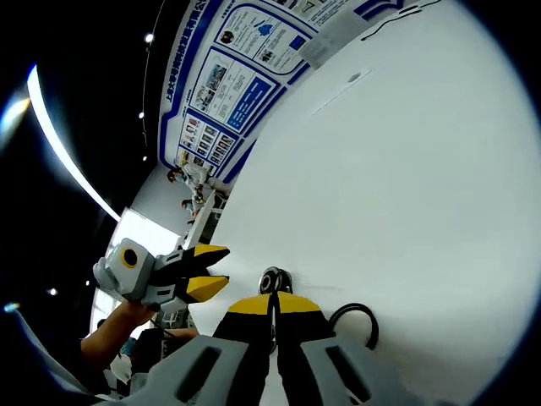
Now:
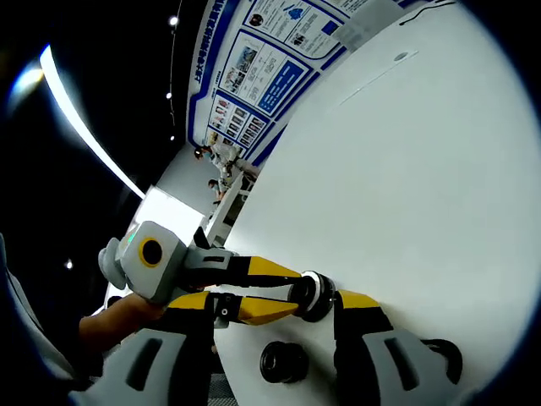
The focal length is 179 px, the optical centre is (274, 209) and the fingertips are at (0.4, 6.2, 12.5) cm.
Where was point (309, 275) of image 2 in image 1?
[272, 270]
